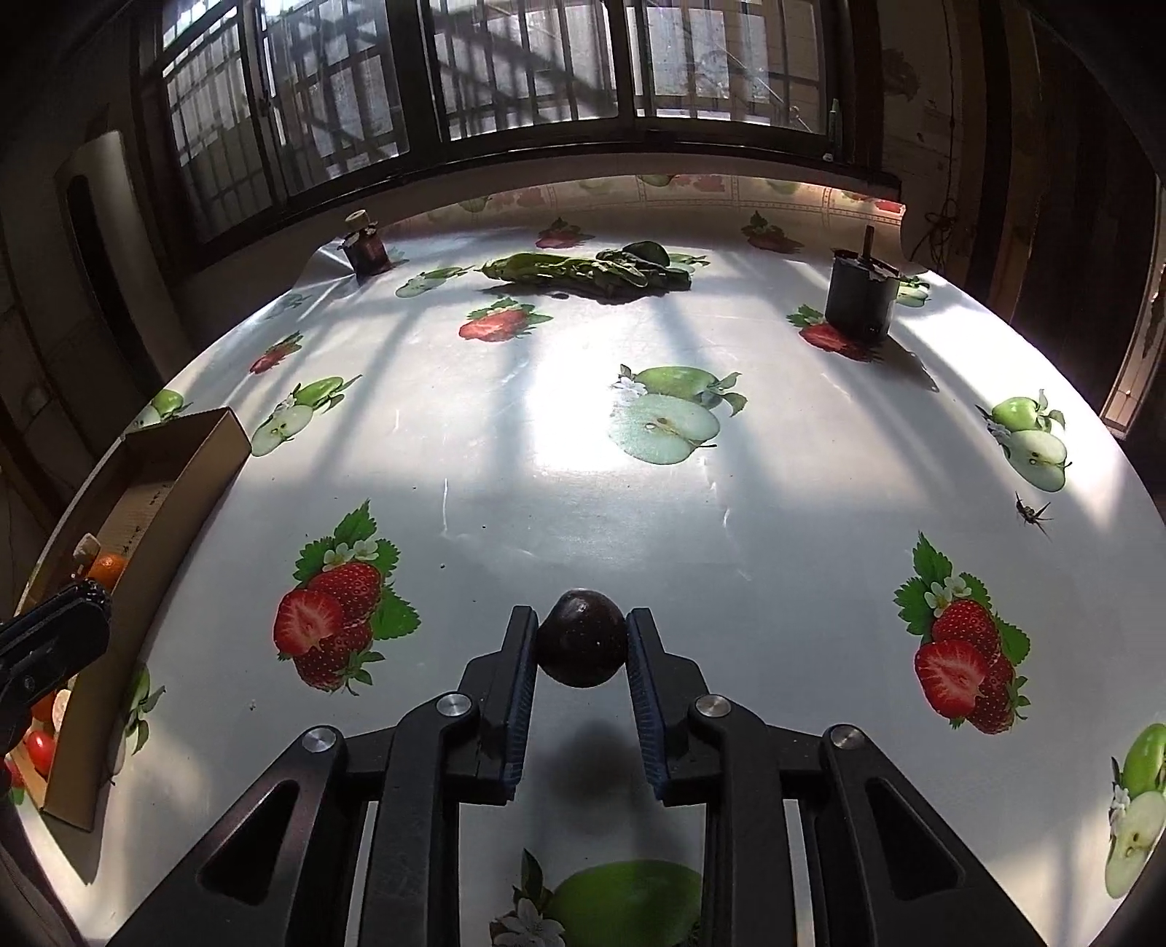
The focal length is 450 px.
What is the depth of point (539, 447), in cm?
22.0
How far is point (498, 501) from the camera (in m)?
0.20
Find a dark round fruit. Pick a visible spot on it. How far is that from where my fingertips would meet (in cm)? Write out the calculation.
Where the fingertips would meet: at (579, 626), depth ≈ 12.9 cm
Dark round fruit: at (581, 642), depth ≈ 10.7 cm
Ahead = object depth − fingertip depth = 10.7 − 12.9 = -2.2 cm
Right of the fingertips ≈ 0.0 cm
Down from the fingertips ≈ -0.2 cm
Distance = √(ahead² + right² + down²) = √((-2.2)² + 0.0² + (-0.2)²) = 2.2 cm
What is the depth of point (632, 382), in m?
0.25
